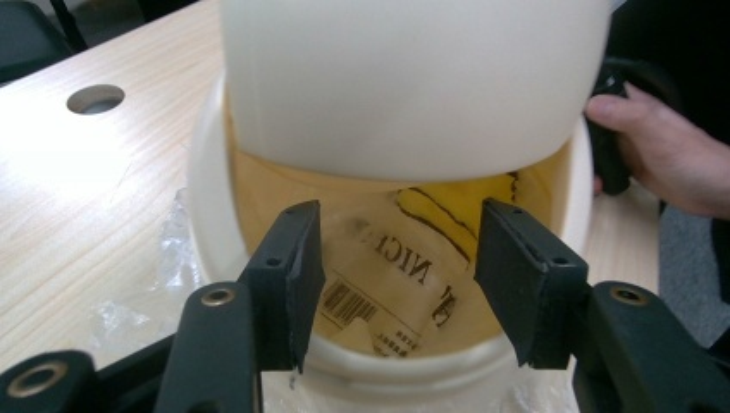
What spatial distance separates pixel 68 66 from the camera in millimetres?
395

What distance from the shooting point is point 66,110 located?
350 millimetres

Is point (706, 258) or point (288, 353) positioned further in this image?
point (706, 258)

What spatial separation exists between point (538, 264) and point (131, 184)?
0.319 m

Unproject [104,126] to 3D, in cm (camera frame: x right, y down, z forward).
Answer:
(-24.0, -7.4, 34.1)

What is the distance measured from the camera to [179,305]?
242 mm

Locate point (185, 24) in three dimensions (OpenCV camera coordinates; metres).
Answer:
(-0.229, -0.231, 0.471)

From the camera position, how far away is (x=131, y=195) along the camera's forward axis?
0.294m

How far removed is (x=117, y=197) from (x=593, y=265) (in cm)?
37.7

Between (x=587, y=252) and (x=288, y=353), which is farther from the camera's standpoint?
(x=587, y=252)

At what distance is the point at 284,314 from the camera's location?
7.2 cm

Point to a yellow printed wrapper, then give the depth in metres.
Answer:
(405, 265), 0.255 metres

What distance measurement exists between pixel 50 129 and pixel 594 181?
488 mm

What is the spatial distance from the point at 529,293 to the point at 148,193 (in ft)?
0.995

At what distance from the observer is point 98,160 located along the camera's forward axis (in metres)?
0.315

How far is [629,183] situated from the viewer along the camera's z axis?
0.330 metres

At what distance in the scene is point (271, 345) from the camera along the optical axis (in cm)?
7.3

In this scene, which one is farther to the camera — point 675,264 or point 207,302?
point 675,264
